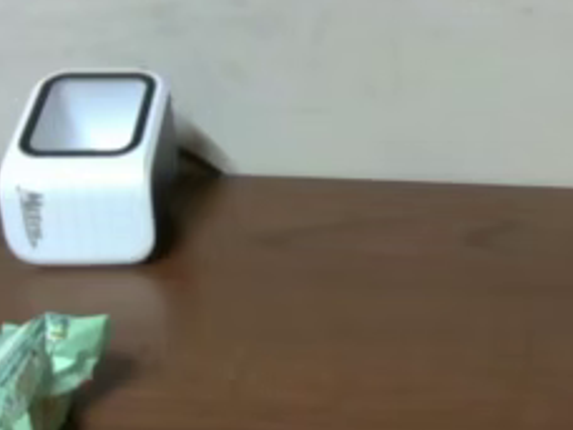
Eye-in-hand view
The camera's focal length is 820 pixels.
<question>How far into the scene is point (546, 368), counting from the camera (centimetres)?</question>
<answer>39.0 centimetres</answer>
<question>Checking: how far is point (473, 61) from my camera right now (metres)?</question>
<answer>0.571 metres</answer>
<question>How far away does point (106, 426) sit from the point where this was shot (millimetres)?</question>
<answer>383 millimetres</answer>
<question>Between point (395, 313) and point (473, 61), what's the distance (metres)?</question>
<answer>0.215 metres</answer>
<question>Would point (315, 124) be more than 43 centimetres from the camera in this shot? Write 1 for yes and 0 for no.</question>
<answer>1</answer>
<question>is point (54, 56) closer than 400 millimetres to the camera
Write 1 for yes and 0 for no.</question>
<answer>0</answer>
